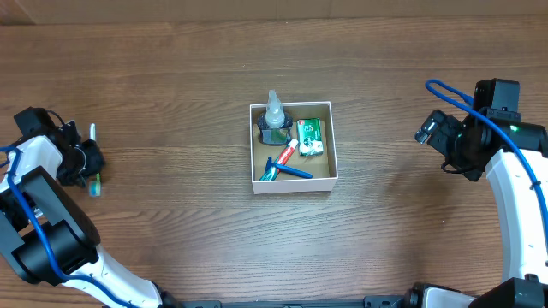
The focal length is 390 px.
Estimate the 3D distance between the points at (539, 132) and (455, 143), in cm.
15.0
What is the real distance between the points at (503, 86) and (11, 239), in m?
0.70
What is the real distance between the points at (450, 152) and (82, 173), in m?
0.73
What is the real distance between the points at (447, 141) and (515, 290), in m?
0.34
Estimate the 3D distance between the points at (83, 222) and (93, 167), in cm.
35.7
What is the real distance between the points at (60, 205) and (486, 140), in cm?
56.4
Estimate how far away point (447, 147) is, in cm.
69.4
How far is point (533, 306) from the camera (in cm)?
39.3
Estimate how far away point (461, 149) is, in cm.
64.4
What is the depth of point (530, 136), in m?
0.52
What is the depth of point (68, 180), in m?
0.83
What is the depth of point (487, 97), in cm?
60.1
